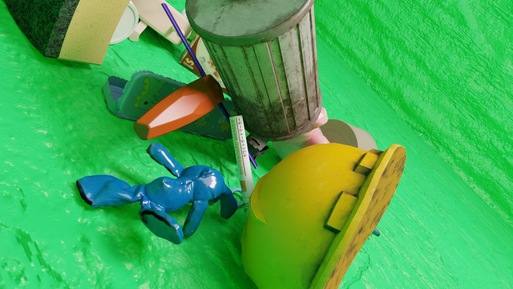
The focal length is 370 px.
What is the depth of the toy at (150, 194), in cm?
37.5
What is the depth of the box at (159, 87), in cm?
51.6
